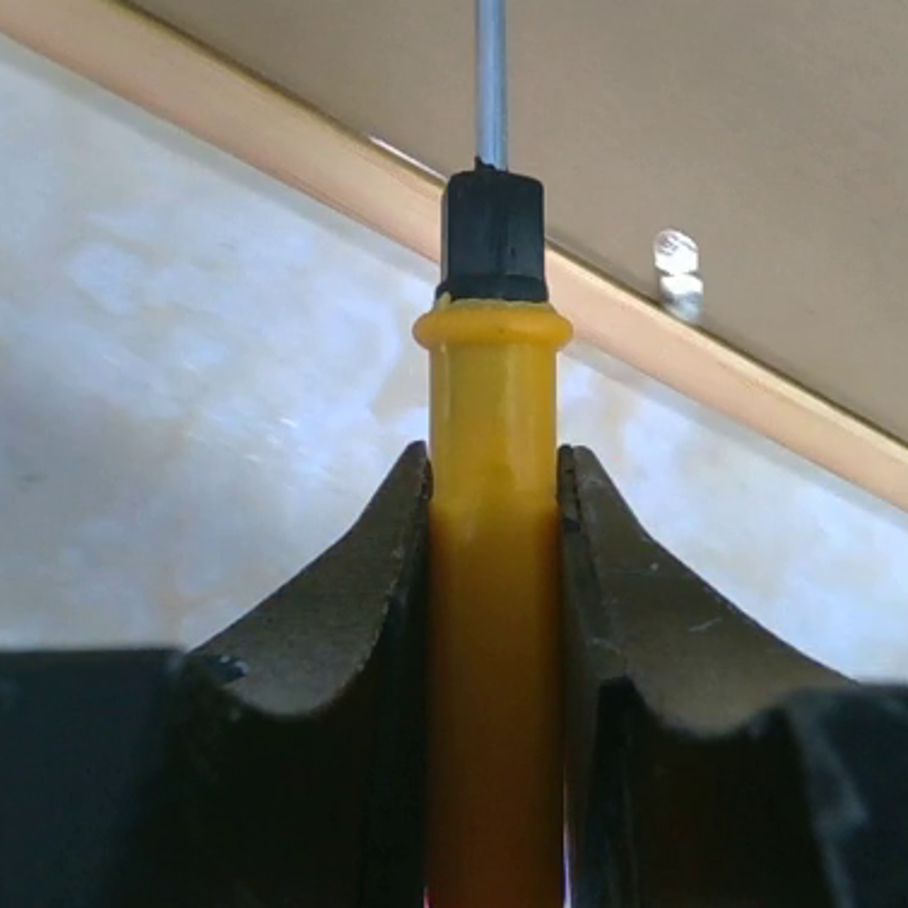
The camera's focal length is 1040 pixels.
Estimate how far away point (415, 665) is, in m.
0.109
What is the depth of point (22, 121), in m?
0.220
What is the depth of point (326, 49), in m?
0.221
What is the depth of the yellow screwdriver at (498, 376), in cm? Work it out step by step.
True size ≈ 1.5 cm
Edge pixels: (429, 376), (555, 376)
Size in pixels = 555 - 429 = 126 px
Distance from the camera = focal length · true size / size in pixels = 1040 · 1.5 / 126 = 12.4 cm
